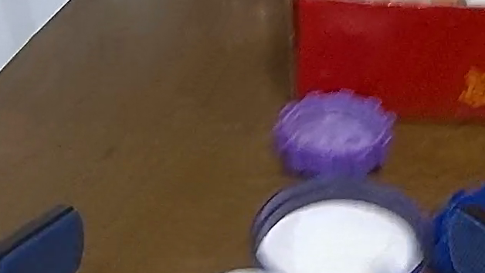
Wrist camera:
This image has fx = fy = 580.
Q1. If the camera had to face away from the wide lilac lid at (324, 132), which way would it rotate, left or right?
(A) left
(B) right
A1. (A)

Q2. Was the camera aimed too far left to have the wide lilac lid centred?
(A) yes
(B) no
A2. (A)

